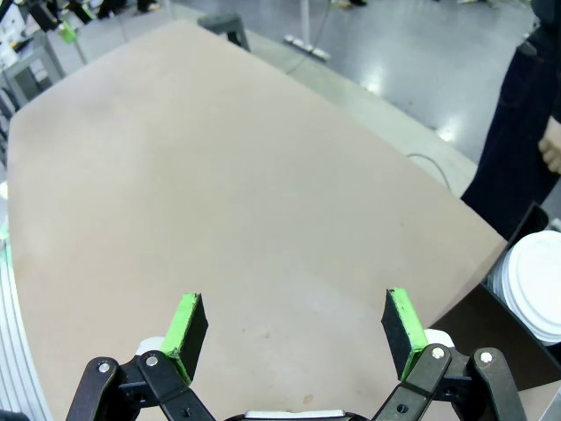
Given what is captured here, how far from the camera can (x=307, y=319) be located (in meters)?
0.329

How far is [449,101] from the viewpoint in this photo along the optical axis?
1989mm

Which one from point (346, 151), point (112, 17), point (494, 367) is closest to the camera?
point (494, 367)

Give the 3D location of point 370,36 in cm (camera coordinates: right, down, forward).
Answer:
(81.3, -158.8, 259.1)

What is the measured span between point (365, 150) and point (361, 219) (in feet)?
0.402

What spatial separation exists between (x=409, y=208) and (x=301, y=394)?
26.1cm

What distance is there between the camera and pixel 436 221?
0.383 meters

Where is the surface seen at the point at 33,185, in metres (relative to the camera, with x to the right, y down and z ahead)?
(-0.476, -0.050, 0.493)

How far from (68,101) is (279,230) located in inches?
25.97

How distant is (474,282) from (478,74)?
2680mm

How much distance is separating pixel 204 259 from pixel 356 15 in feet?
11.190

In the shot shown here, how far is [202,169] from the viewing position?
465 mm

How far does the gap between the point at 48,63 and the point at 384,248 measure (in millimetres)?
2212

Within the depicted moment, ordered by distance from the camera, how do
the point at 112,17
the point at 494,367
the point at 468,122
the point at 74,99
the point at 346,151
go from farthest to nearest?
the point at 112,17, the point at 468,122, the point at 74,99, the point at 346,151, the point at 494,367

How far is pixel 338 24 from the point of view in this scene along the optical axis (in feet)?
9.056

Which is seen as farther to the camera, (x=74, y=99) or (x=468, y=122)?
(x=468, y=122)

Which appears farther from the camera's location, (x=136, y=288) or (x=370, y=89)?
(x=370, y=89)

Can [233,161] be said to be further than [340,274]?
Yes

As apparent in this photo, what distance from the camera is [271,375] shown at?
29.7 cm

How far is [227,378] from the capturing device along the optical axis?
0.298 metres

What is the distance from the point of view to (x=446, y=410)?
25.3cm

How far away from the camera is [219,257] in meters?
0.380

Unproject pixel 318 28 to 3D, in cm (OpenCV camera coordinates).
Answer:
(35.5, -170.4, 270.0)
